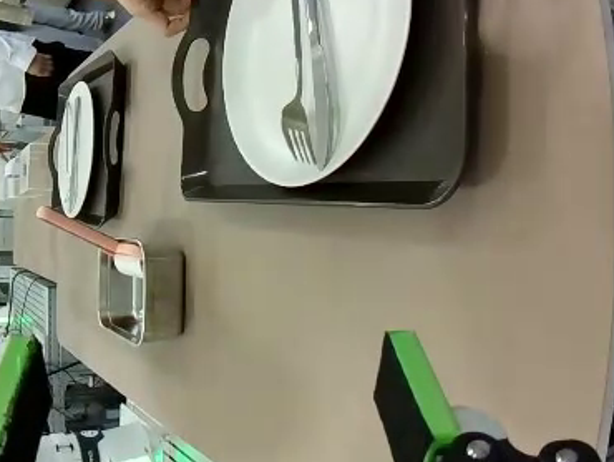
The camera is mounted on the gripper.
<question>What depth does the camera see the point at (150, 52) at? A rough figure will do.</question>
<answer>32 in.</answer>
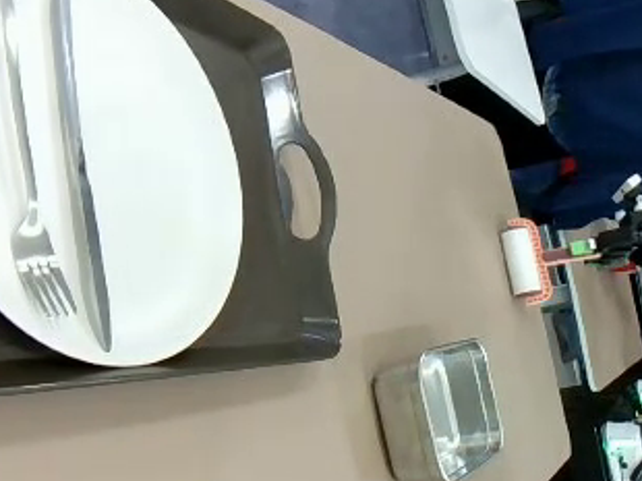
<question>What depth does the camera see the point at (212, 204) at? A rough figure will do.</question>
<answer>20 in.</answer>
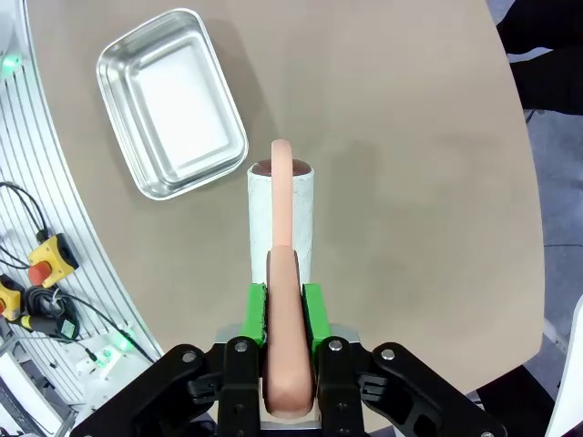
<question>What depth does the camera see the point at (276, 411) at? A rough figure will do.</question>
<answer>4 in.</answer>
